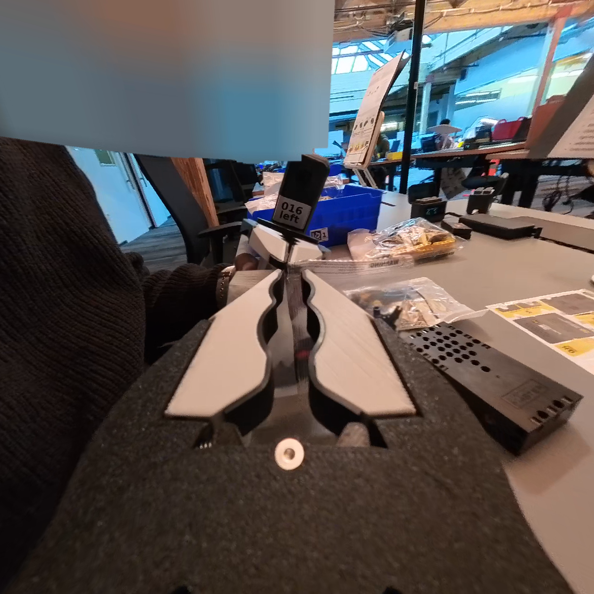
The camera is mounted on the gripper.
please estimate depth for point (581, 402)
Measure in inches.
7.3 in
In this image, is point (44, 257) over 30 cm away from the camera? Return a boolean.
False
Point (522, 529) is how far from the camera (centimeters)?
4.5 cm
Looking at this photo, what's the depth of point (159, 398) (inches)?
2.6 in
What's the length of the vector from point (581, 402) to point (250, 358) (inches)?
10.1 in
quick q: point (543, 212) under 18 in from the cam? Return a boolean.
False
